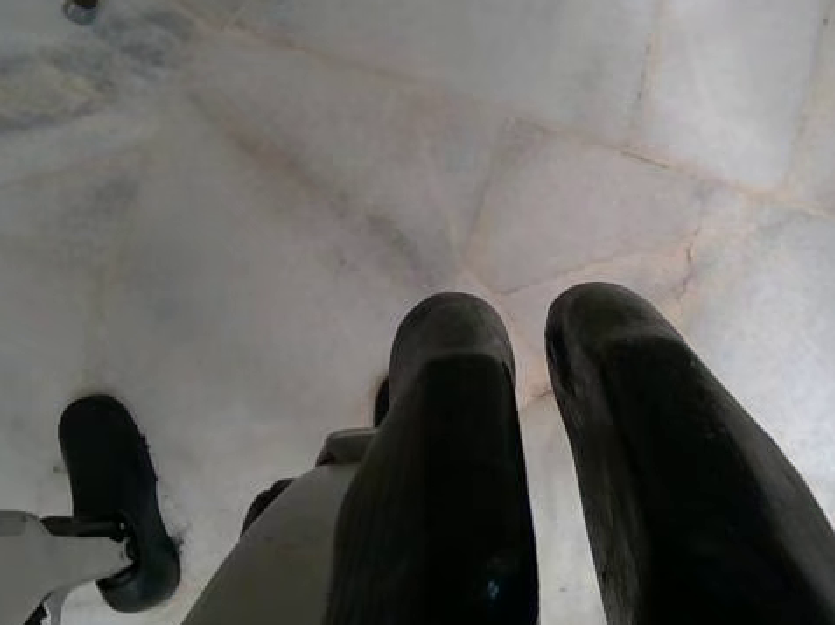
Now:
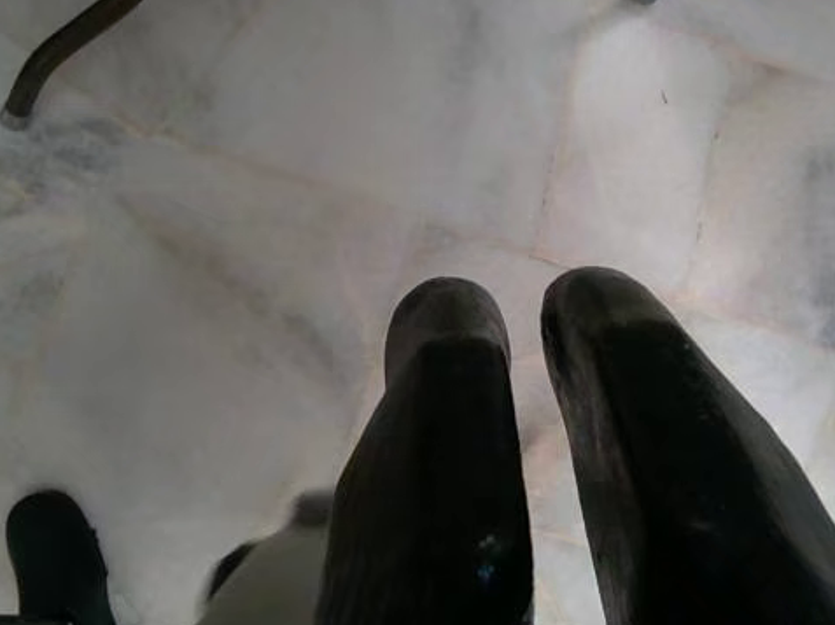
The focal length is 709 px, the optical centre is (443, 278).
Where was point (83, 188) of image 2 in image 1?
[153, 85]
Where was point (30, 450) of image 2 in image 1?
[115, 355]
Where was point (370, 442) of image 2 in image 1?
on the gripper
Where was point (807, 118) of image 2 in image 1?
out of view
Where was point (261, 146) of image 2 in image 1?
[339, 38]
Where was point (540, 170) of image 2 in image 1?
[635, 62]
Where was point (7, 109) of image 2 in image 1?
[73, 1]
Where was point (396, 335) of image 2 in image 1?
on the gripper
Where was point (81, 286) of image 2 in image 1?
[157, 188]
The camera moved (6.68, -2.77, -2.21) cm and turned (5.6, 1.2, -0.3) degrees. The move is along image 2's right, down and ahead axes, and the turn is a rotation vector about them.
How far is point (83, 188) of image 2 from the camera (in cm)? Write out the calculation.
In image 1: (153, 85)
Lens distortion: small
Without the rotation = (153, 85) rotated by (-5.6, -1.2, 0.3) degrees = (143, 155)
Shift in x = 143 - 83 = 60 px
Pixels from centre = 143 - 443 = -300 px
Depth = (focal length × move right - pixels from centre × move ahead) / shift = (709 × 6.68 - (-300) × (-2.21)) / 60 = (4736.12 - 663) / 60 = 4073.12 / 60 = 67.9 cm
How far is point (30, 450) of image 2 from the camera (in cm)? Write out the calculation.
In image 1: (115, 355)
Lens distortion: small
Without the rotation = (115, 355) rotated by (-5.6, -1.2, 0.3) degrees = (91, 425)
Shift in x = 91 - 30 = 61 px
Pixels from centre = 91 - 443 = -352 px
Depth = (focal length × move right - pixels from centre × move ahead) / shift = (709 × 6.68 - (-352) × (-2.21)) / 61 = (4736.12 - 777.92) / 61 = 3958.2 / 61 = 64.9 cm
